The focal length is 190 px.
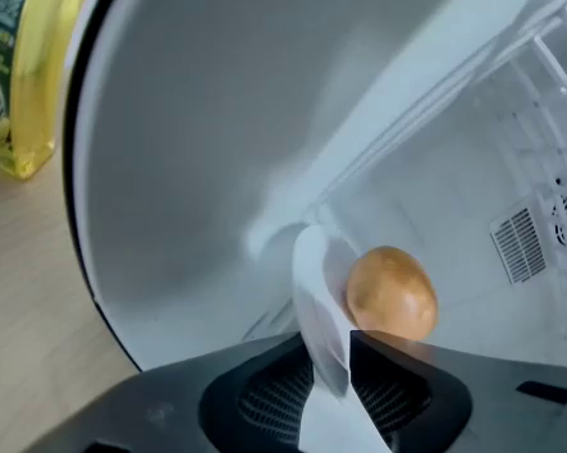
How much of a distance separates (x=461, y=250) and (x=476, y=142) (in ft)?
0.361

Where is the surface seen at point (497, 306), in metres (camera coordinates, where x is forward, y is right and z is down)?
(0.126, 0.240, 0.093)

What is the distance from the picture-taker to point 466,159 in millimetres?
125

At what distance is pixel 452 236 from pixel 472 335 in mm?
146

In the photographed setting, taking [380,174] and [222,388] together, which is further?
[380,174]

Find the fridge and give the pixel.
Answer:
(237, 127)

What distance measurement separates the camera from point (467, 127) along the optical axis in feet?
0.385

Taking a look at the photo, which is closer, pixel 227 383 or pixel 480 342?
pixel 227 383

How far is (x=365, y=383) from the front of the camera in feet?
0.237

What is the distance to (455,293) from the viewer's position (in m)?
0.153

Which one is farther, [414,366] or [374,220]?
[374,220]

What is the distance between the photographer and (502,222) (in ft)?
0.376

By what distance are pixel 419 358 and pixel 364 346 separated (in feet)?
0.089

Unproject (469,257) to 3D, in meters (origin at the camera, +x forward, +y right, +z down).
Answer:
(0.139, 0.188, 0.031)

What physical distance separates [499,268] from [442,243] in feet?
0.253

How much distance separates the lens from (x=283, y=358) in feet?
0.234

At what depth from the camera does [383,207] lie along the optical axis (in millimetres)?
177

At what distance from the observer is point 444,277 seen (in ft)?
0.513

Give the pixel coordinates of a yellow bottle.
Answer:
(27, 51)
